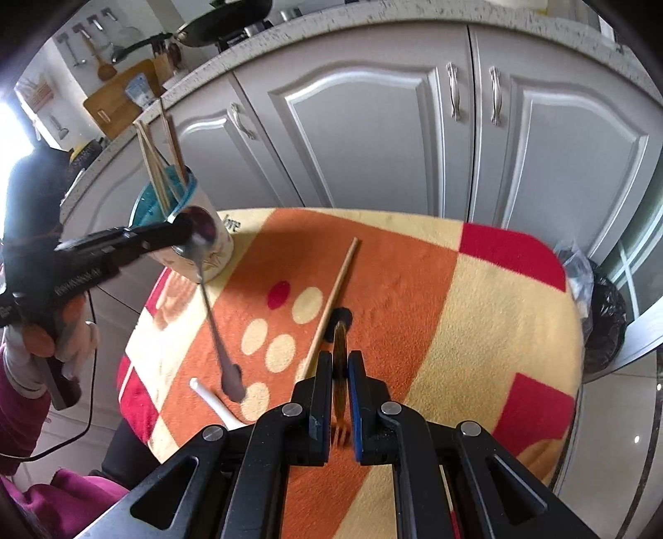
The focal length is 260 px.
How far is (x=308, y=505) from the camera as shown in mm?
165

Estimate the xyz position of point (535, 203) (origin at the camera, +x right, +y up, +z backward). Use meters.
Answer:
(0.436, 0.196, -0.398)

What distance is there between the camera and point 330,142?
475 mm

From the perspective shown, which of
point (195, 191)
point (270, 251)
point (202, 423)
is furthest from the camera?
point (270, 251)

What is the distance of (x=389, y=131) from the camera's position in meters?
0.408

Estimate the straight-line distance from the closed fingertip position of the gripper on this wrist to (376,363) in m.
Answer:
0.095

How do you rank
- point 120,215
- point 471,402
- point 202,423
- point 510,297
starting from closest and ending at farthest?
point 471,402 → point 510,297 → point 202,423 → point 120,215

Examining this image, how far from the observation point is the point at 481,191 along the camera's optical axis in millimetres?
446

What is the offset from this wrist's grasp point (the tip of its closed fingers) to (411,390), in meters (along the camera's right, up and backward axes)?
(0.063, -0.043, -0.064)

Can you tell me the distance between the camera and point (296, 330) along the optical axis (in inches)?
9.97

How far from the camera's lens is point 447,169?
1.431 ft

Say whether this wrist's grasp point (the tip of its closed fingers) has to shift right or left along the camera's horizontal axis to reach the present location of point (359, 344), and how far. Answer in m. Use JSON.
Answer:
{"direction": "right", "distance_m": 0.022}

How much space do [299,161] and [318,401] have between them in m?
0.593

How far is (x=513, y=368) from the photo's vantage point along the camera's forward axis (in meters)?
0.172

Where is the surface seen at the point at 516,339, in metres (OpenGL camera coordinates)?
(0.162, -0.040, -0.181)

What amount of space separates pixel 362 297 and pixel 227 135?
566 mm

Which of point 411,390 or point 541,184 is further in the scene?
point 541,184

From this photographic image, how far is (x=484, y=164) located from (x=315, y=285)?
41.2 cm

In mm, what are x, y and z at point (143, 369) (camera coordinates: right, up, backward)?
(-289, -114, -297)

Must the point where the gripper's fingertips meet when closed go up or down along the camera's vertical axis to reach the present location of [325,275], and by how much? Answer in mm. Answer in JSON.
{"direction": "up", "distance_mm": 57}

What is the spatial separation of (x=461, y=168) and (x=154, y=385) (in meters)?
0.648

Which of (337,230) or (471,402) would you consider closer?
(471,402)

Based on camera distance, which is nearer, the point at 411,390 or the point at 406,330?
the point at 411,390

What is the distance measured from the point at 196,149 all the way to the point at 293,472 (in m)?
0.789

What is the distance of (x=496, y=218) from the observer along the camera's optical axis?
490mm

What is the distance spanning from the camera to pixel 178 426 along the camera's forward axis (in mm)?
236
